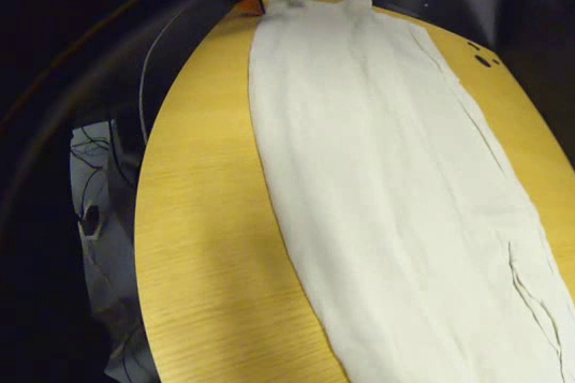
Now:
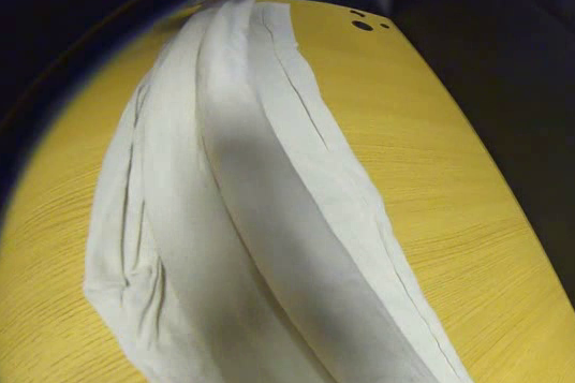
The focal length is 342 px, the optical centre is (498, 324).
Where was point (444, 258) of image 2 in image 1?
[565, 258]
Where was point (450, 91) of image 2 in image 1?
[553, 132]
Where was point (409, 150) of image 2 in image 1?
[538, 181]
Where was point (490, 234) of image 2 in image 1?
out of view
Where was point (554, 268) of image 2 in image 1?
out of view
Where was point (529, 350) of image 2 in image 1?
out of view
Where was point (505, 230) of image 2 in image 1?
out of view
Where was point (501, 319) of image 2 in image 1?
out of view
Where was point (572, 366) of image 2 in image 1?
out of view
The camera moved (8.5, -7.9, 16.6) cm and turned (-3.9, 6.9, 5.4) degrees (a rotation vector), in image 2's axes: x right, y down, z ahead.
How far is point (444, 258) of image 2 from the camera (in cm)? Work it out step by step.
Match in image 1: (565, 258)
Lens distortion: too large to triangulate
Estimated depth ≈ 35.0 cm
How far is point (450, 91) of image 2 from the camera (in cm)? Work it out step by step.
Match in image 1: (553, 132)
Lens distortion: too large to triangulate
Estimated depth ≈ 48.0 cm
